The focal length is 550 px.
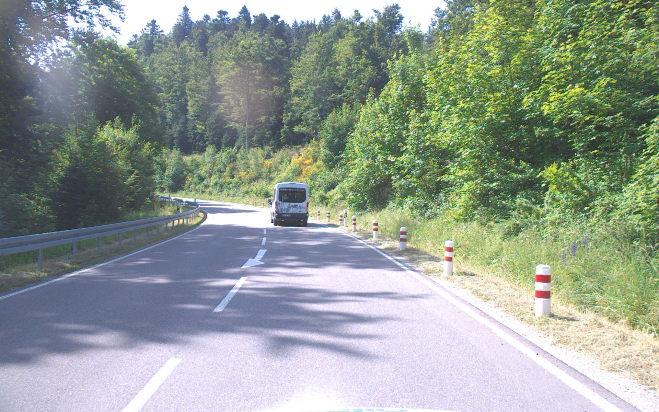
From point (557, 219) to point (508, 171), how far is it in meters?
5.31

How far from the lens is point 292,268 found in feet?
42.2

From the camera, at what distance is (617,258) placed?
10625 millimetres

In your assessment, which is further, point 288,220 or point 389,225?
point 288,220

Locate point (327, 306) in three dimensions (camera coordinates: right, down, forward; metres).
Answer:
(-0.12, 1.50, 8.39)

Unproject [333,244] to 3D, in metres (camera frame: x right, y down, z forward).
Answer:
(-0.05, 1.43, 19.76)

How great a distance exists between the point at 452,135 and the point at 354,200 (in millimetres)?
17502

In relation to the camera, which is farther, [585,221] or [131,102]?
[131,102]

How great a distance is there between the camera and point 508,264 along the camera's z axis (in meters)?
13.3

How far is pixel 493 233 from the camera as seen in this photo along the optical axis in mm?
16195

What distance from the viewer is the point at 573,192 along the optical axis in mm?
12706

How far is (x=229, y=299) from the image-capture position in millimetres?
8788

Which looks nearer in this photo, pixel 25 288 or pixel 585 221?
pixel 25 288

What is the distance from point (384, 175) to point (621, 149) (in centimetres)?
1882

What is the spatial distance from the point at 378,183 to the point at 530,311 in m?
31.9

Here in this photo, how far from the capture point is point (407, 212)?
29.6 metres

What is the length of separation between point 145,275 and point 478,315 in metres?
7.07

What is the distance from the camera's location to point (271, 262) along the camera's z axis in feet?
46.1

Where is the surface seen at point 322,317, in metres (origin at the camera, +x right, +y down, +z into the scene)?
(-0.16, 1.48, 7.52)

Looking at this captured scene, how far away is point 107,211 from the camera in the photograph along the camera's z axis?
1266 inches

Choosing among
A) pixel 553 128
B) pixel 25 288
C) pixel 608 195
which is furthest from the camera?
pixel 553 128

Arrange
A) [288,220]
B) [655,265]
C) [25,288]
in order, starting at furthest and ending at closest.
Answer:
[288,220]
[25,288]
[655,265]

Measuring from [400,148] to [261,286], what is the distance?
22.8m
